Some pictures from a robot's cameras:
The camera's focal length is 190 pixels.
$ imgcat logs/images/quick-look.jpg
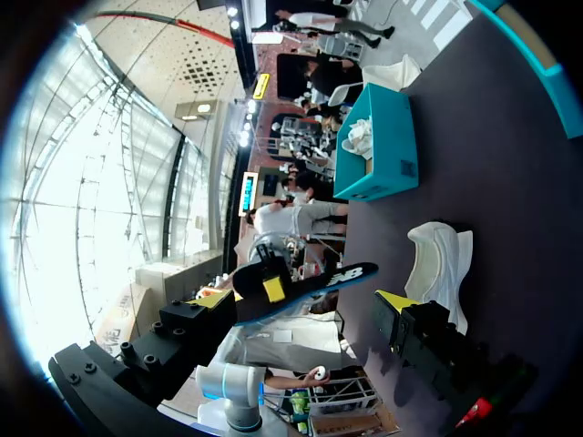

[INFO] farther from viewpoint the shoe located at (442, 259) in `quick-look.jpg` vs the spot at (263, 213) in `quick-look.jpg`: the spot at (263, 213) in `quick-look.jpg`
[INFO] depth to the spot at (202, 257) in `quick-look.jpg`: 627 cm
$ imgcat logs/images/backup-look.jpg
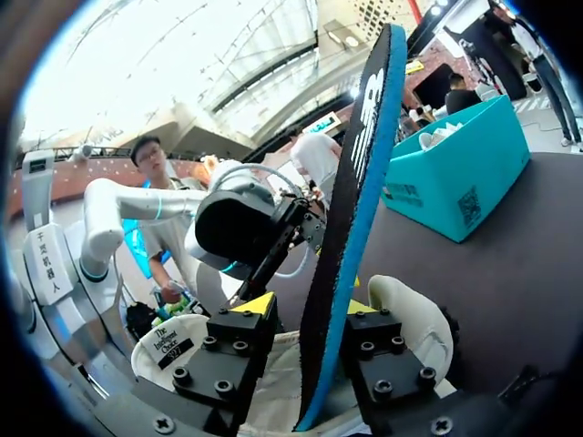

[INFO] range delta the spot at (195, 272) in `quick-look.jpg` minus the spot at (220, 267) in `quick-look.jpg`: -152 cm
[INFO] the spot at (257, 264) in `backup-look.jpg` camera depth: 22 cm
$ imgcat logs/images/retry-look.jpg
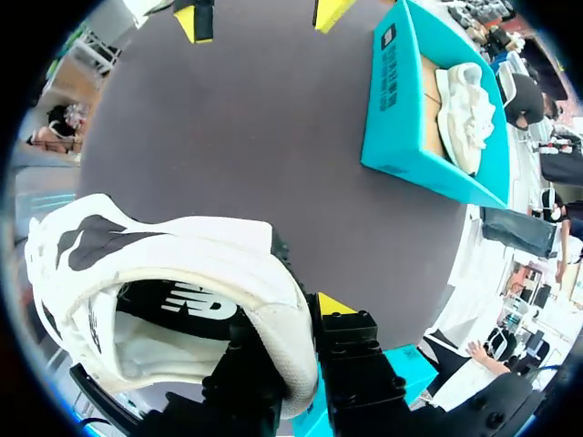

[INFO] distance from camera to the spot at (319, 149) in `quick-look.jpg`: 446 cm
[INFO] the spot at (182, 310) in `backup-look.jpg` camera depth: 152 cm
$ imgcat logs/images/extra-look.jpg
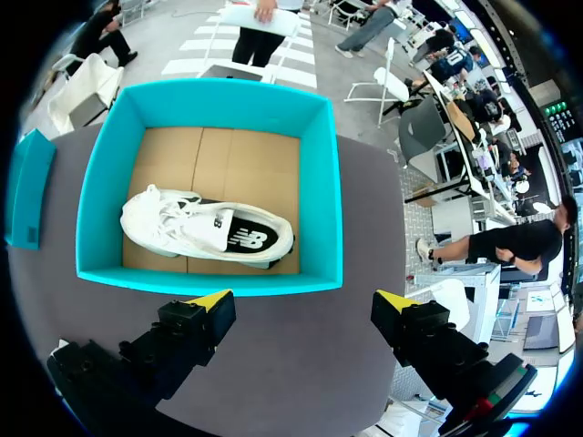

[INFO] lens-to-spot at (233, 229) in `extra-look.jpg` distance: 28 cm
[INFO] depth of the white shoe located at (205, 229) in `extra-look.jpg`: 22 cm
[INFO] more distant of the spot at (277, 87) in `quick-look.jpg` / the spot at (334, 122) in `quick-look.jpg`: the spot at (277, 87) in `quick-look.jpg`
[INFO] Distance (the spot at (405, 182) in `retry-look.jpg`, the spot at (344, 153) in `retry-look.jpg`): 13 cm
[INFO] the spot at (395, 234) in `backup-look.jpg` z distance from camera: 38 cm
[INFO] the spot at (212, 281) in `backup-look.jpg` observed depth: 76 cm
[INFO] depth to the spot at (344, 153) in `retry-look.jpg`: 29 cm
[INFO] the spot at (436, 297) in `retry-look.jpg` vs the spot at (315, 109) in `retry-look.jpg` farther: the spot at (436, 297) in `retry-look.jpg`
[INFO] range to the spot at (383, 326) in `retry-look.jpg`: 37 cm
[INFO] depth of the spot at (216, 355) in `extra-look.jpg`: 28 cm
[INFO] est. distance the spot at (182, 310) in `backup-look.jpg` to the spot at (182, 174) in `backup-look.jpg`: 352 cm
